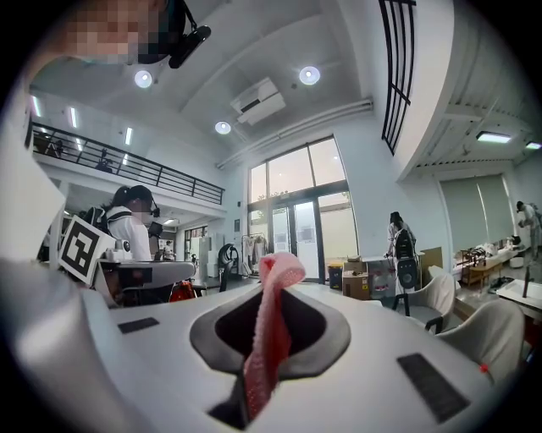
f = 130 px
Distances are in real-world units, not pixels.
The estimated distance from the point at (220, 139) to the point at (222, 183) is 7 feet.
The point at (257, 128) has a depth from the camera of 15 feet.
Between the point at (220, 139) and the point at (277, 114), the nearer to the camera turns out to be the point at (277, 114).
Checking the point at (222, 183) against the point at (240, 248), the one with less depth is the point at (240, 248).
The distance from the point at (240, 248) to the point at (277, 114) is 17 feet.
